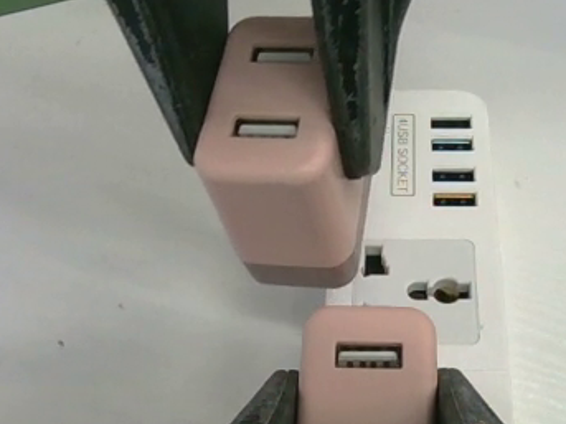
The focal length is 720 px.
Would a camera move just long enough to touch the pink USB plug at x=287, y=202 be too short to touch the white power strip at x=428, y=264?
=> yes
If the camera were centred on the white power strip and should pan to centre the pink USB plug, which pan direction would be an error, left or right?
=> right
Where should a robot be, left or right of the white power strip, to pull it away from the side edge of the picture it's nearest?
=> left
